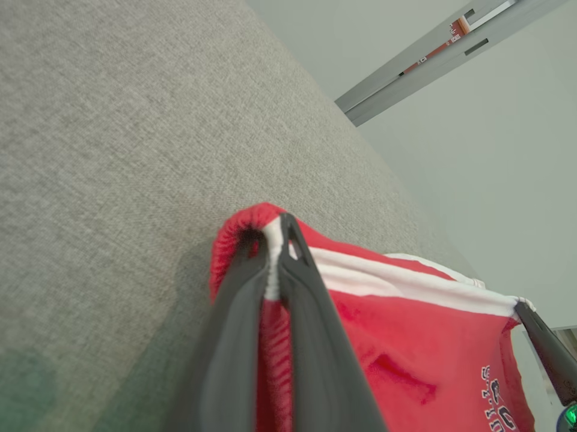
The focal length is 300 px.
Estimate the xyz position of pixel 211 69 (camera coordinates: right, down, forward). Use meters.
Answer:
(-0.041, -0.078, 0.150)

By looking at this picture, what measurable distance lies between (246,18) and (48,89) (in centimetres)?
16.3

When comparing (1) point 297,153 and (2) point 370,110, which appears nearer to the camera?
(1) point 297,153

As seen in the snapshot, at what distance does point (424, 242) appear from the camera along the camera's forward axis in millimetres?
289

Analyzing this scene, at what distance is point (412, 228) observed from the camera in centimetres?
27.9

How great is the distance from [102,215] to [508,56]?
0.61 m

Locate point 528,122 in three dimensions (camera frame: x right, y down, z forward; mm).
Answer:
(427, -167, 538)

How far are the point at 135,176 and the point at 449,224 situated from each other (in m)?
0.79

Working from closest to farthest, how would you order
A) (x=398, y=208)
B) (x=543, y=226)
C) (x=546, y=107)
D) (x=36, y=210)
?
(x=36, y=210) < (x=398, y=208) < (x=546, y=107) < (x=543, y=226)

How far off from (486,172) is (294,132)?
1.956 feet

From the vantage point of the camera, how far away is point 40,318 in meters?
0.07

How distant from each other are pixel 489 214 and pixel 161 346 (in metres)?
0.79

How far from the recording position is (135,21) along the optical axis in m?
0.12

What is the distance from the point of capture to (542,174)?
60.5cm

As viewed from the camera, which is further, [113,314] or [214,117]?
[214,117]

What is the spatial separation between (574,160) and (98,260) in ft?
2.55

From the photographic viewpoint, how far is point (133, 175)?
99 millimetres

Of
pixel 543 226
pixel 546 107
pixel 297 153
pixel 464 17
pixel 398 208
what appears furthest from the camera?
pixel 543 226

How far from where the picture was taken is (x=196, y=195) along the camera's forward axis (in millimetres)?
115

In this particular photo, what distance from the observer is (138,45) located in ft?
0.40

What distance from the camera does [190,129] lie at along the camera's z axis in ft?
0.41

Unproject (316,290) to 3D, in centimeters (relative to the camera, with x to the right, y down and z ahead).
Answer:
(0.7, 1.8, 7.4)

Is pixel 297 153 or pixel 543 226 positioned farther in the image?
pixel 543 226
